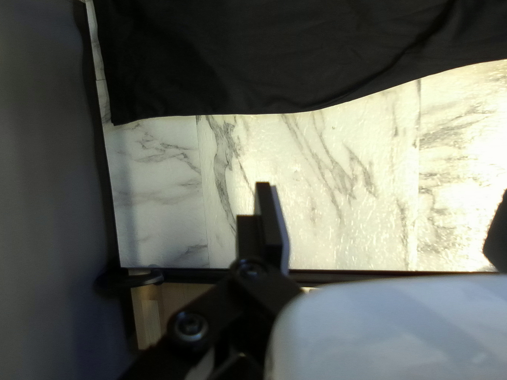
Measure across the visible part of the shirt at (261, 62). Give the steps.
Physical span ≈ 51.4 cm
Endpoints: (104, 62), (482, 62)
Span in pixels = 482 − 104 = 378 px
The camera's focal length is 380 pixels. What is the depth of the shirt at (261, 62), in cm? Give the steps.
Depth = focal length × physical span ÷ span in pixels = 380 × 51.4 ÷ 378 = 51.7 cm
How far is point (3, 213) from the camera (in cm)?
45.5
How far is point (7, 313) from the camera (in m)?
0.461
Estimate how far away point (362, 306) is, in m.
0.072
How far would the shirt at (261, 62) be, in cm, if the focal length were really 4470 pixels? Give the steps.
Depth = focal length × physical span ÷ span in pixels = 4470 × 51.4 ÷ 378 = 607.8 cm
